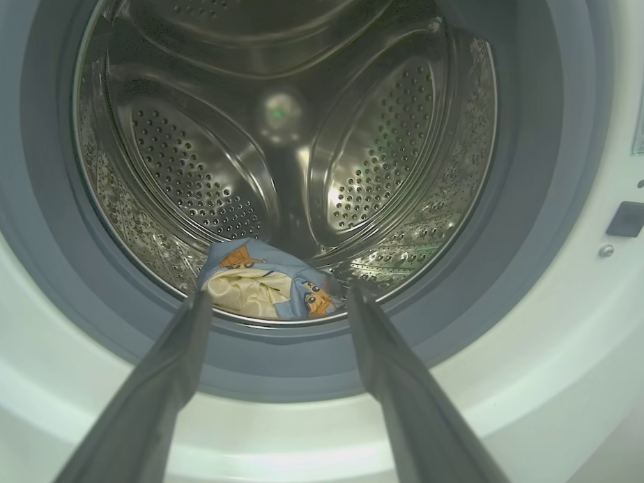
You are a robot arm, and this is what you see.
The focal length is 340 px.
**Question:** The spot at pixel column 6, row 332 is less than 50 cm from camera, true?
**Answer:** Yes

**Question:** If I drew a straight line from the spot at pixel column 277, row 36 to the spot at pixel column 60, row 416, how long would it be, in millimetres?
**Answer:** 485 mm

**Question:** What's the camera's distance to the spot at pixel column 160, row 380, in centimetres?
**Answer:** 7.0 cm

